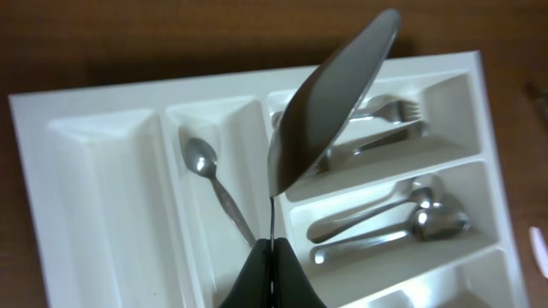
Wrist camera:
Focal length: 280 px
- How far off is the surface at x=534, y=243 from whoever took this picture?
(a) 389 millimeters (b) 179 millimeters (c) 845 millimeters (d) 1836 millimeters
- a
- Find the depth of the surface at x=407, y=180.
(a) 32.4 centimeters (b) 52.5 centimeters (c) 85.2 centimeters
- a
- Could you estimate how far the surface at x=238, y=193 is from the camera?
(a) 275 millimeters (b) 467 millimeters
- a
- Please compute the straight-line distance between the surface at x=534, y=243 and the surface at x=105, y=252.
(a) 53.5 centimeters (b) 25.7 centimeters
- a
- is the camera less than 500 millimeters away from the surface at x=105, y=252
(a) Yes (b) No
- a
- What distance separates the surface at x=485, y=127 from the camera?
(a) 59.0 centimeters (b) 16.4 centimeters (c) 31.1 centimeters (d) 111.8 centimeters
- c
